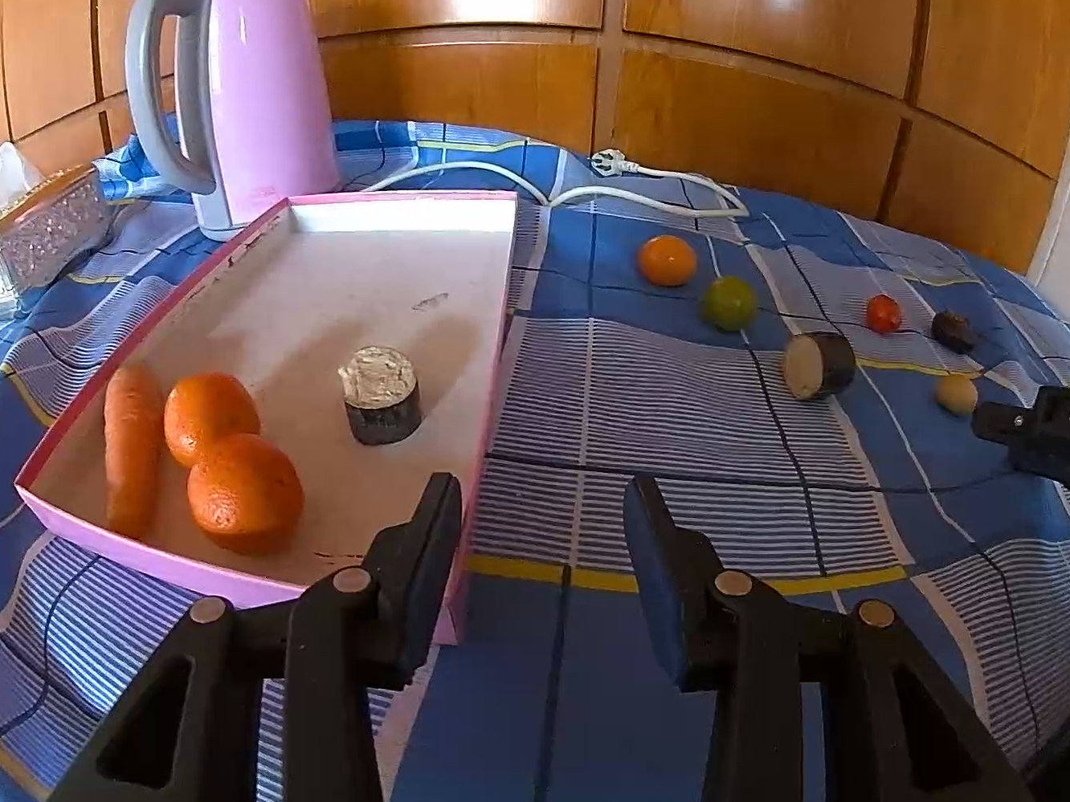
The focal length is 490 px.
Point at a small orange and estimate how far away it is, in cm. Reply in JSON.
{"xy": [667, 263], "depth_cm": 30.7}
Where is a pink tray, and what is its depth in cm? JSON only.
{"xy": [324, 278], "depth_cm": 28.9}
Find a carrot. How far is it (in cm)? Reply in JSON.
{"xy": [132, 401], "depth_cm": 15.3}
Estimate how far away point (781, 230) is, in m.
0.413
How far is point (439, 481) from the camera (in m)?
0.110
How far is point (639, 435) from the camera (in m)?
0.201
